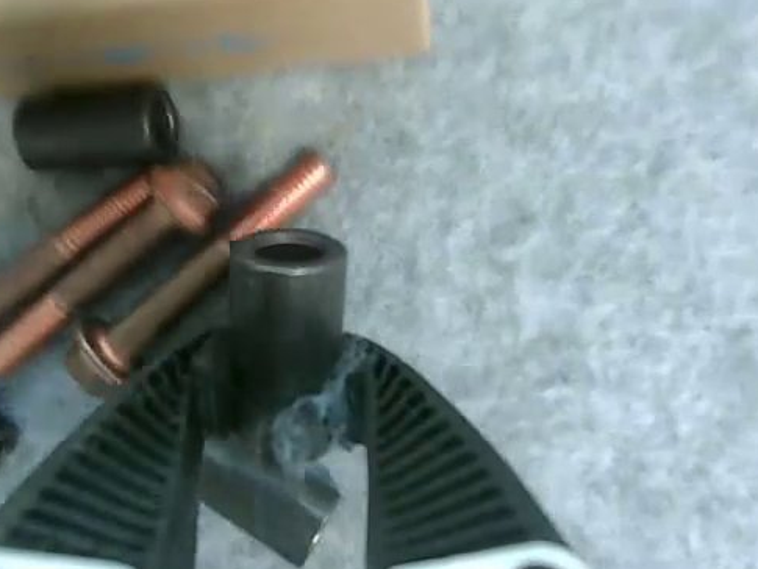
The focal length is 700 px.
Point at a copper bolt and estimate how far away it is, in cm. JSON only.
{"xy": [102, 357], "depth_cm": 16.2}
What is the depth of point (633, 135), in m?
0.15
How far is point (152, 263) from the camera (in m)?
0.17
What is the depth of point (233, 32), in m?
0.14
